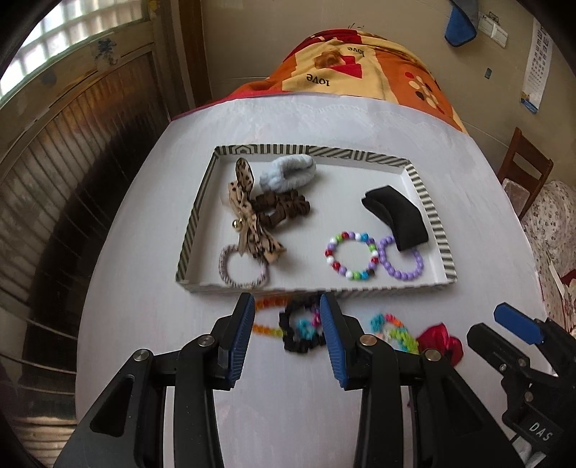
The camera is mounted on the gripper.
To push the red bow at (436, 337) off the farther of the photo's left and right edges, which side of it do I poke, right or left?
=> Right.
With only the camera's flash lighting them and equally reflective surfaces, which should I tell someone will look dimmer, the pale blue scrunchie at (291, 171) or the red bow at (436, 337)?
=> The pale blue scrunchie.
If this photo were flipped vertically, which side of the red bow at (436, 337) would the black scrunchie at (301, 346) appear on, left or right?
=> Left.
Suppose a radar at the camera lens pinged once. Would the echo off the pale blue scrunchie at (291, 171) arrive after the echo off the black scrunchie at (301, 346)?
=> Yes.
